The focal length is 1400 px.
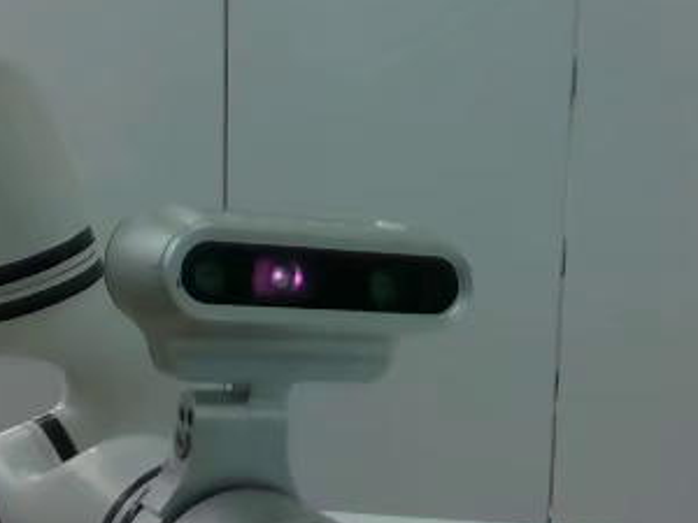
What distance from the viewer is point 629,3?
133.2 cm

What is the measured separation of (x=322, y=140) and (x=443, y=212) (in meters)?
0.14

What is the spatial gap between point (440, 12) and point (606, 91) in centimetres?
17.9

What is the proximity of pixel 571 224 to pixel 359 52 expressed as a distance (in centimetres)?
27.3

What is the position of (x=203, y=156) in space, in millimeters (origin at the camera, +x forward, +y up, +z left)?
(1491, 111, 154)

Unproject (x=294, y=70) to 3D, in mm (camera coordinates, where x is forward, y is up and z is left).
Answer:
(1429, 194, 56)

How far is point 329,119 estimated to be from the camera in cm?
143.2

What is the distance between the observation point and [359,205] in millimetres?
1450

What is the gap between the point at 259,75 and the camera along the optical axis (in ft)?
4.73

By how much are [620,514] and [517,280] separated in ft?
0.90

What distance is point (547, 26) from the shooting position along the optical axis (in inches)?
53.33

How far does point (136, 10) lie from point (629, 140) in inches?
20.71

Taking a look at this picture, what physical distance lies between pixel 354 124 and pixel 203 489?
41.34 inches

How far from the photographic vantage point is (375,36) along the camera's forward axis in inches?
55.05

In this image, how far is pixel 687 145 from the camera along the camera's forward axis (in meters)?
1.35

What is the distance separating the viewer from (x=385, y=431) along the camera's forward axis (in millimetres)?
1518

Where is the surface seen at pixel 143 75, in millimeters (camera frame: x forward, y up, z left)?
(1488, 197, 217)

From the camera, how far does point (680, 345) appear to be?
1.40 metres
